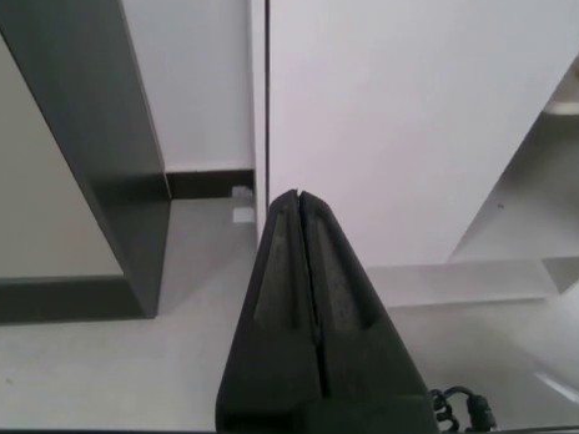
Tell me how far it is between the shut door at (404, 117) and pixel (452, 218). 5.6 inches.
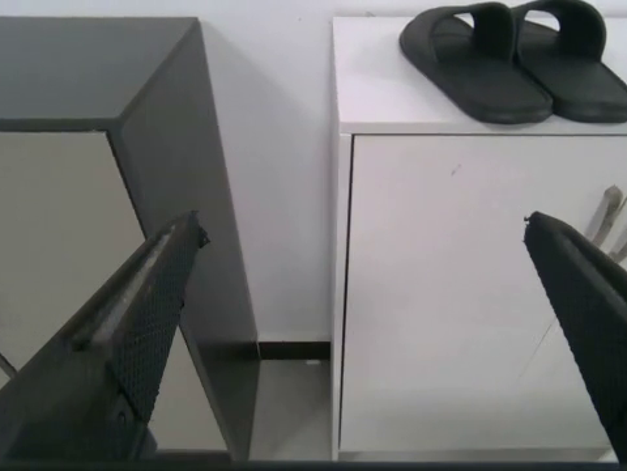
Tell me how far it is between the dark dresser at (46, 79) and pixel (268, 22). 8.2 inches.
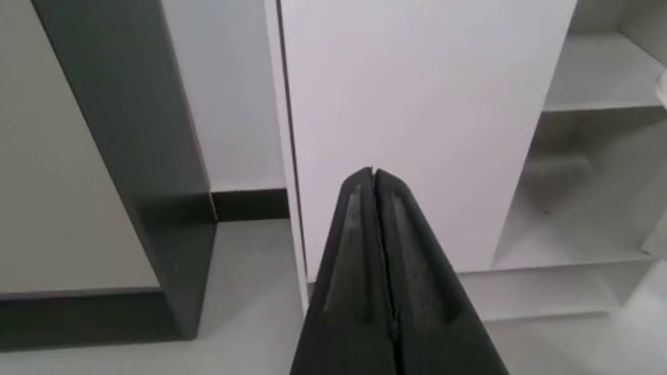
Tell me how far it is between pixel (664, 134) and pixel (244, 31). 18.4 inches.
